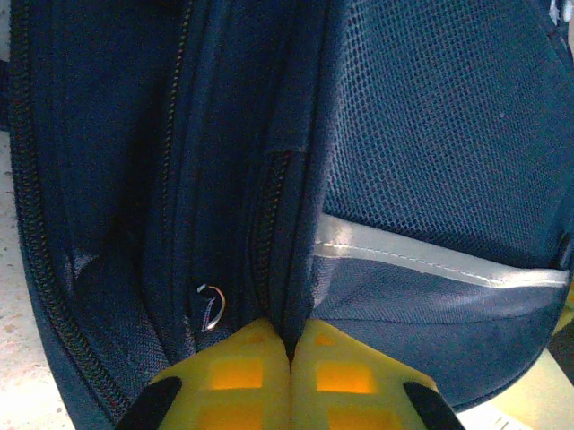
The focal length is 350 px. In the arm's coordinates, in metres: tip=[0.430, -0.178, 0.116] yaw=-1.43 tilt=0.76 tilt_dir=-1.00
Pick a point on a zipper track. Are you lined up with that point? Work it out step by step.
Zipper track: pixel (278, 165)
Going straight down, the gripper lands at: (251, 317)
Error right in the picture ≈ -0.002 m
Error up in the picture ≈ 0.047 m
Picture right, in the arm's axes = (cos(yaw), sin(yaw)) = (cos(-1.43), sin(-1.43)) = (0.140, -0.990)
Picture up, in the arm's axes = (-sin(yaw), cos(yaw)) = (0.990, 0.140)
Move = error right * picture right + error up * picture up = -0.002 * (0.140, -0.990) + 0.047 * (0.990, 0.140) = (0.046, 0.009) m
Target = tip + move = (0.430, -0.178) + (0.046, 0.009) = (0.476, -0.169) m
Length of the move = sqrt(0.046^2 + 0.009^2) = 0.047 m
Lined up (within 0.02 m)? 0.047 >= 0.02, so no
